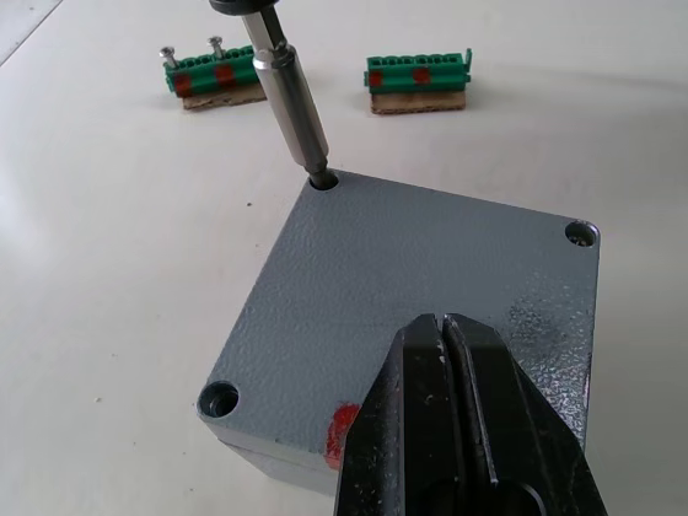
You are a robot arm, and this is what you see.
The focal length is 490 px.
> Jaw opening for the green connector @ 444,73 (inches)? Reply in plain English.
A gripper closing on the green connector @ 444,73 needs an opening of about 0.6 in.
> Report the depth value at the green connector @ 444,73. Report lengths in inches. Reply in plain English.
The green connector @ 444,73 lies at roughly 8.9 in from the camera.
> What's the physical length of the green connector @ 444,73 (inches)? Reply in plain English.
The longest side of the green connector @ 444,73 is approximately 1.9 in.
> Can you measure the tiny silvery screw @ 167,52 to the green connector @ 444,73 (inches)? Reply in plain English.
In the real scene, the tiny silvery screw @ 167,52 and the green connector @ 444,73 are separated by 5.0 in, point to point.
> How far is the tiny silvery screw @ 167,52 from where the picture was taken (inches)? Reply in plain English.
The estimated depth of the tiny silvery screw @ 167,52 from the camera is 8.6 in.
